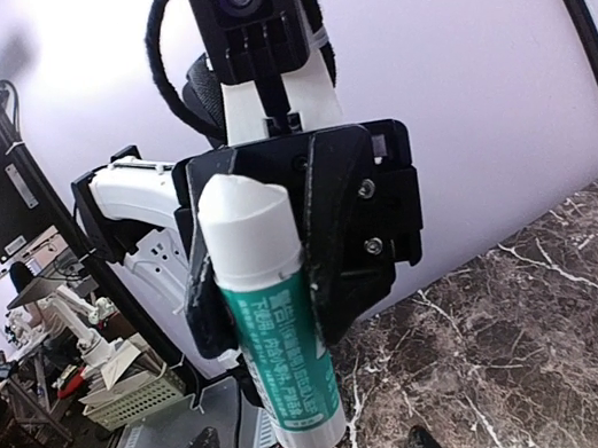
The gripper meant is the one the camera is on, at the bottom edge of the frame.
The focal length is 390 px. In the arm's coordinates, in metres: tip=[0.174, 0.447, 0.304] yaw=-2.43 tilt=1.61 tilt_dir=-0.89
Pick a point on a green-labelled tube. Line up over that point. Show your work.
Green-labelled tube: at (276, 325)
Going straight down, the gripper lands: below the image
Offset right in the image ~ 0.009 m
Offset up in the image ~ 0.008 m
Image right, in the arm's axes = (cos(yaw), sin(yaw)) = (cos(-2.43), sin(-2.43)) = (-0.757, -0.653)
Image up, in the arm's axes = (-sin(yaw), cos(yaw)) = (0.653, -0.757)
Move = offset right * image right + offset up * image up = 0.009 * (-0.757, -0.653) + 0.008 * (0.653, -0.757) = (-0.002, -0.012) m
Target = tip + move = (0.174, 0.447) + (-0.002, -0.012) = (0.172, 0.435) m
Length of the move = sqrt((-0.002)**2 + (-0.012)**2) = 0.012 m
Lined up before the move (within 0.02 m)? 0.012 < 0.02, so yes
